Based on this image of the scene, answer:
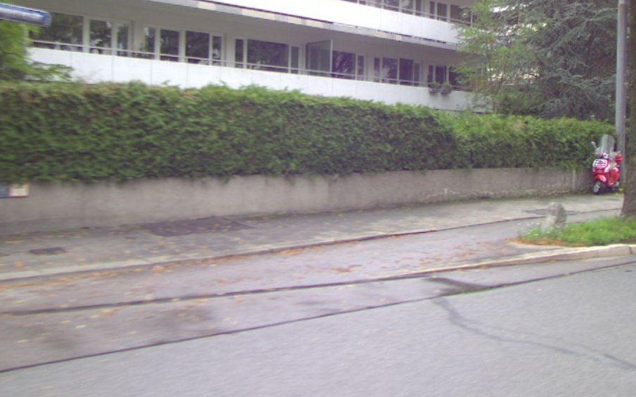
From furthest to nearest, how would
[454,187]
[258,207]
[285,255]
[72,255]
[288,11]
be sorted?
[288,11] → [454,187] → [258,207] → [285,255] → [72,255]

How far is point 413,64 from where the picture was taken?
98.0 ft

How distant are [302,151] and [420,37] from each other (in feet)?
53.7

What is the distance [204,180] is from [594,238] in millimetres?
6100

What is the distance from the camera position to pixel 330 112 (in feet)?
43.2

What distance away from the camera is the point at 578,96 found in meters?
24.7

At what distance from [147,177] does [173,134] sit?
775 mm

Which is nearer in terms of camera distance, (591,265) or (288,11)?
(591,265)

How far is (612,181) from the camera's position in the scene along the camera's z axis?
1972cm

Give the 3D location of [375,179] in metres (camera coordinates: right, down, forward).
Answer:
(1.16, -0.38, 14.34)

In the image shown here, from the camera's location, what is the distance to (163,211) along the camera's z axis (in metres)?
11.1

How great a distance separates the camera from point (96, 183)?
33.9 feet

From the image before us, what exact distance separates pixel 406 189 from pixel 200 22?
10949 mm

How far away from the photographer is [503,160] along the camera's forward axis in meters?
17.3

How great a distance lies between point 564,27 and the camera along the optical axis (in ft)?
81.3

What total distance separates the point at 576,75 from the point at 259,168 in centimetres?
1436

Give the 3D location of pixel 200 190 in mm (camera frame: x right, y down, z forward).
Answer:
(-1939, -143, 11539)

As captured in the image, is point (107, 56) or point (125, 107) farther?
point (107, 56)

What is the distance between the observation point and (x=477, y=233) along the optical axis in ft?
37.3

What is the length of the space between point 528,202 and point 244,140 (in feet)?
24.0

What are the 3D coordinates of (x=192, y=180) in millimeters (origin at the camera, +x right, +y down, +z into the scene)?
(-2051, -283, 11412)

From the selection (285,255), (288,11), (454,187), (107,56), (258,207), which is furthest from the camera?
(288,11)

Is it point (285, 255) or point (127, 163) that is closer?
point (285, 255)
